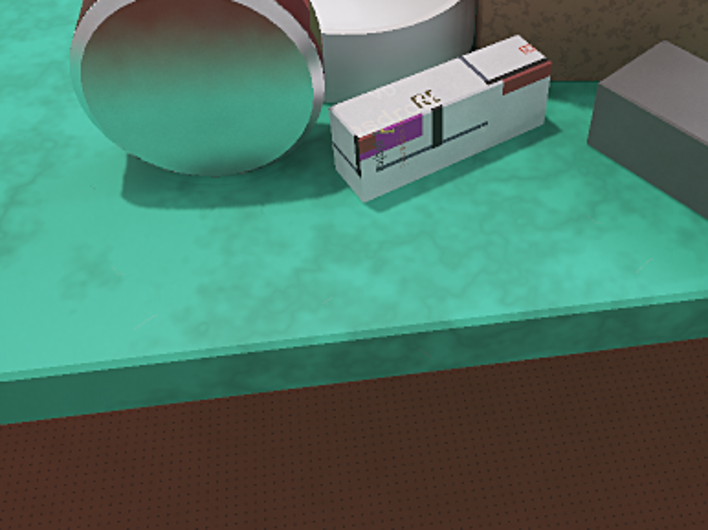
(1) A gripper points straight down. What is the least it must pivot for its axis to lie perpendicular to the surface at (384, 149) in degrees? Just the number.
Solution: 90
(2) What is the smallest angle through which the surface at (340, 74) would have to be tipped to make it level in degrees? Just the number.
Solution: 90
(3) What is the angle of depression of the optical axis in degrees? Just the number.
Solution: 49
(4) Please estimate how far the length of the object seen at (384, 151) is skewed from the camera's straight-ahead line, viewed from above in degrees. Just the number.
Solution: 65
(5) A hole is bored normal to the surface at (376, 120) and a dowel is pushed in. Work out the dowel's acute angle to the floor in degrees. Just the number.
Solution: 89
